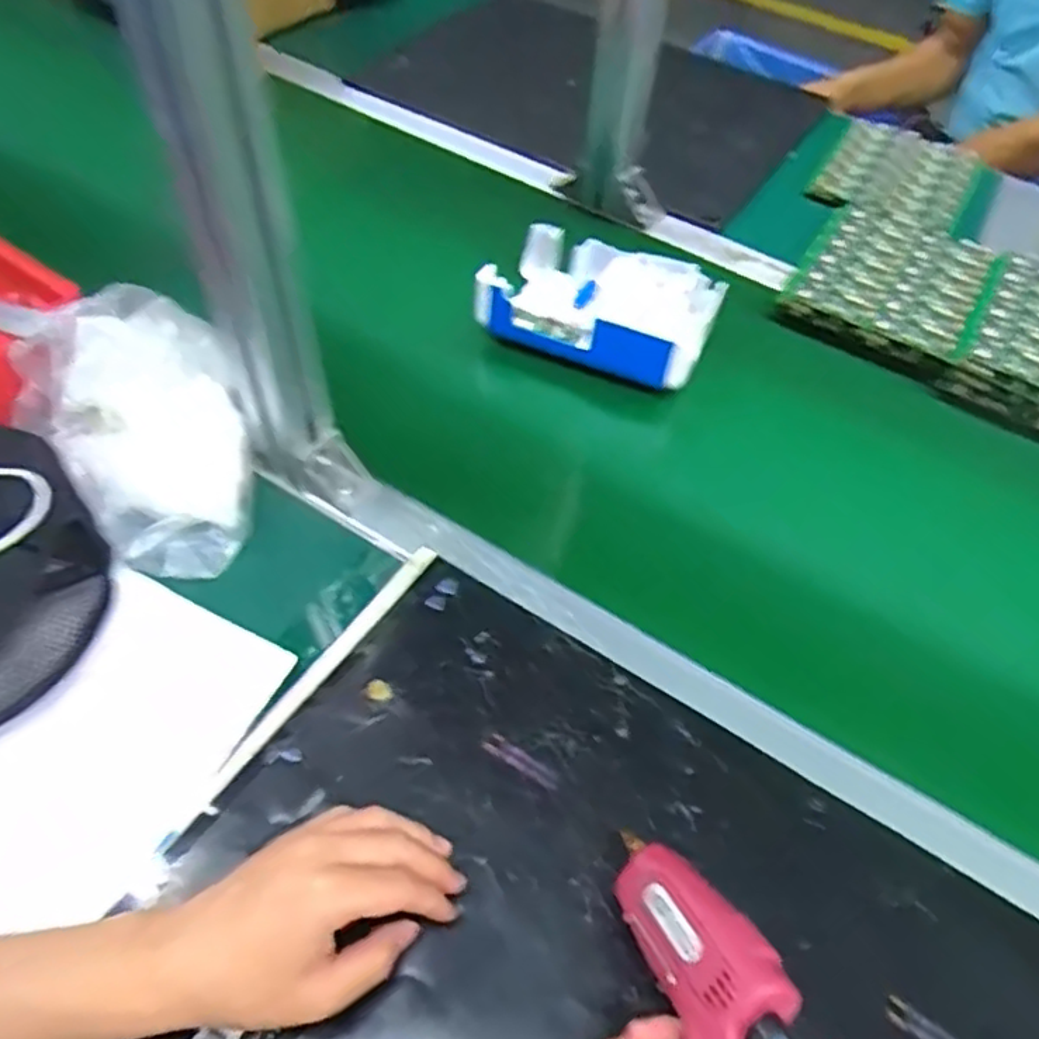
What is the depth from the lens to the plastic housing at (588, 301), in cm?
70.0
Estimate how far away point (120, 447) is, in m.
0.509
